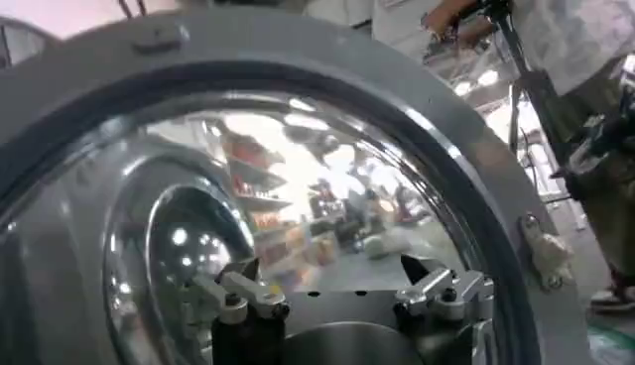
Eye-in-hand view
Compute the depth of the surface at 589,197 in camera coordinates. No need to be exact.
106 cm
